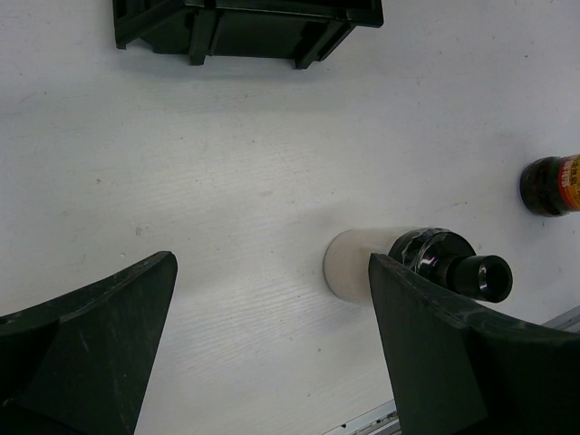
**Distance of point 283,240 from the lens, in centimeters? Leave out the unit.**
29.8

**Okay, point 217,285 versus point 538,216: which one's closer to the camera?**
point 217,285

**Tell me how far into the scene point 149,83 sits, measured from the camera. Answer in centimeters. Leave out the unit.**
27.0

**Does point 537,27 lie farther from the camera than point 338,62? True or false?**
true

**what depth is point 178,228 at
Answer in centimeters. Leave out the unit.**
27.0

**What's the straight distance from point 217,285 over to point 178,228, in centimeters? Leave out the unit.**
5.3

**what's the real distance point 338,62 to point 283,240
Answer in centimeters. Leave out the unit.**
17.3

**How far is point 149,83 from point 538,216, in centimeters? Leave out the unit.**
42.5

